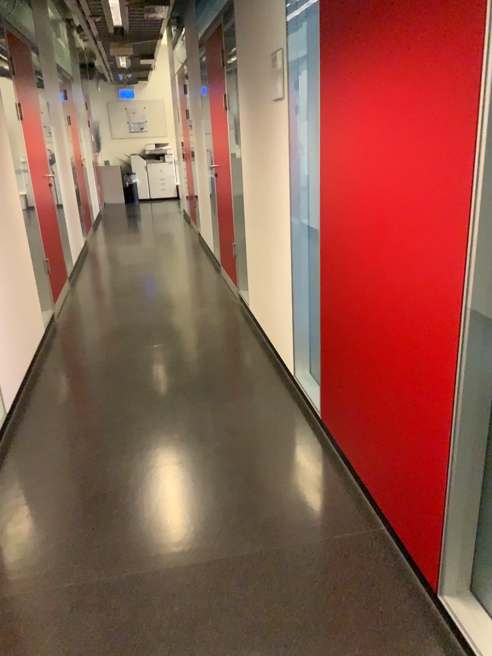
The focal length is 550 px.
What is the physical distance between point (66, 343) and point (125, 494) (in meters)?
1.90

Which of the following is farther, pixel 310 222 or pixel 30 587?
pixel 310 222

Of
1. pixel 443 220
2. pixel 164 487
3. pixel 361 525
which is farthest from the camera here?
pixel 164 487

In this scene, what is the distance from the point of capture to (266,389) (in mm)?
3037

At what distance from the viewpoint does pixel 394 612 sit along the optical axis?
1.62 metres

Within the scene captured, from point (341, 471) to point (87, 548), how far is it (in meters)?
1.04

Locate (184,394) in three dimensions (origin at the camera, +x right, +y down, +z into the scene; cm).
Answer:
(-34, 41, 304)

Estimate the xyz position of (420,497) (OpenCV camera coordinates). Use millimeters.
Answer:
(518, 521, 1612)

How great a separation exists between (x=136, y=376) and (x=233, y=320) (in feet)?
3.67

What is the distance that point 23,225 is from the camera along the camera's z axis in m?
3.44

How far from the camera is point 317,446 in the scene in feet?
8.11

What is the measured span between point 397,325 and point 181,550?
3.53 ft

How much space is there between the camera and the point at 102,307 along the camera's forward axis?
182 inches

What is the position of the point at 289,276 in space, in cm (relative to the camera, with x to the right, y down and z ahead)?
(23, -23, 280)

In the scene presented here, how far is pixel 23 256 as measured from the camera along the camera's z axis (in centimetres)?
335

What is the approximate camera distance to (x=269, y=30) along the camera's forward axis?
2.75 m

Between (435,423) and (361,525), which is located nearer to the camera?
(435,423)

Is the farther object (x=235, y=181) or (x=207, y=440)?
(x=235, y=181)

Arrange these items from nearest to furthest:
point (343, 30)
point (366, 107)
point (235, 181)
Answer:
point (366, 107) < point (343, 30) < point (235, 181)

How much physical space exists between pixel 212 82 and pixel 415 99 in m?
3.43

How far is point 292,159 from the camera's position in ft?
8.49

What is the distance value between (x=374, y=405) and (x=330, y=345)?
1.46ft

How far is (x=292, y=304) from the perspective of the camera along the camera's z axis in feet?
9.34
